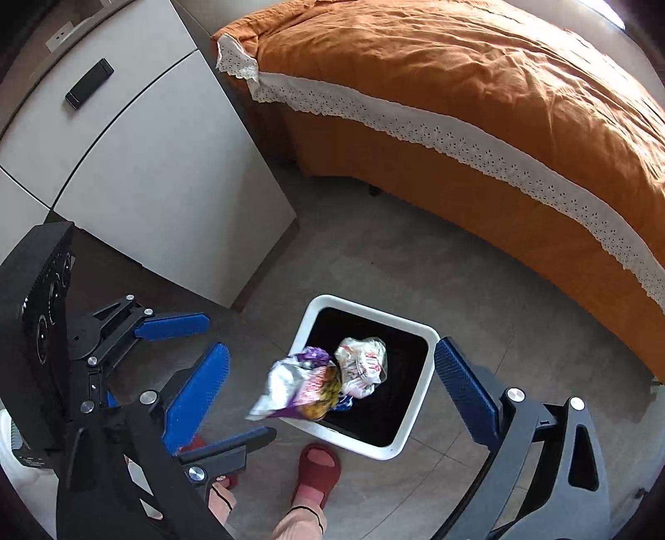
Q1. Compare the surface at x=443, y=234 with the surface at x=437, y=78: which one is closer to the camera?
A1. the surface at x=437, y=78

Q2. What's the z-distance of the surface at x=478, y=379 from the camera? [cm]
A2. 7.4 centimeters

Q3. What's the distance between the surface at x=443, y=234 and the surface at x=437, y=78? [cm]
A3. 48.9 centimeters

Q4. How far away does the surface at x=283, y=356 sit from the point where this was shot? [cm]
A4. 67.0 centimeters

